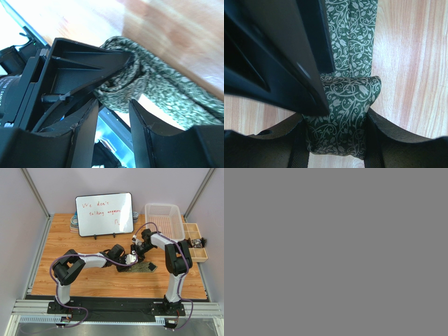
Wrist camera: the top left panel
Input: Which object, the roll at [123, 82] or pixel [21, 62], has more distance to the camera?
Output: Pixel [21, 62].
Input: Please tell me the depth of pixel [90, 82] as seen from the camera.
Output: 138 mm.
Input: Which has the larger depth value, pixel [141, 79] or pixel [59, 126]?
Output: Pixel [141, 79].
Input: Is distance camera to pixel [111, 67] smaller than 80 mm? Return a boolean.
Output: False
